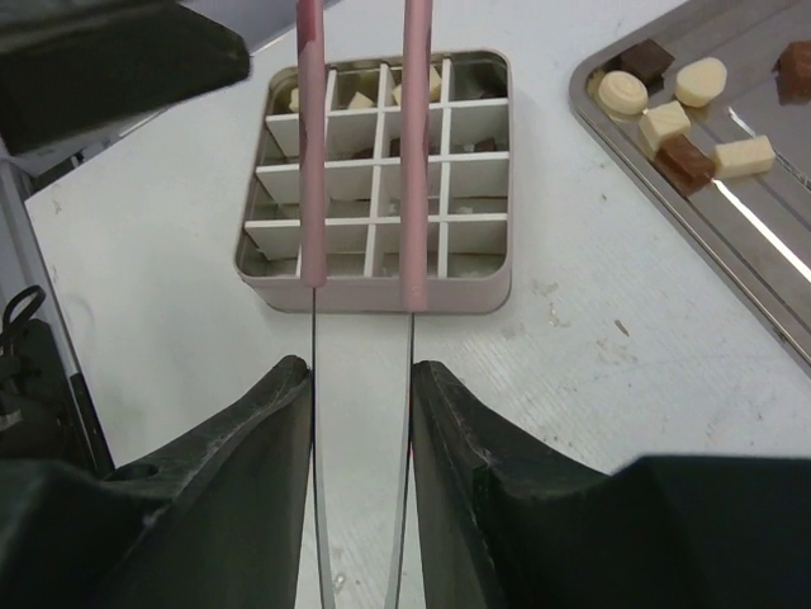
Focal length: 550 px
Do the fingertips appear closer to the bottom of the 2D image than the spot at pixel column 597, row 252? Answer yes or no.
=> Yes
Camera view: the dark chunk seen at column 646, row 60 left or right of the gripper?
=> right
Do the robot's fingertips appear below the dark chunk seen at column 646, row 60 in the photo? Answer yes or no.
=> Yes
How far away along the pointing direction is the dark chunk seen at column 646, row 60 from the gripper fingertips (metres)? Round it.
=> 0.32
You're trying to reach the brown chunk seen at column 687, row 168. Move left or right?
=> right
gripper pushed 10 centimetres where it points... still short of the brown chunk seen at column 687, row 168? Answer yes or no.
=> Yes
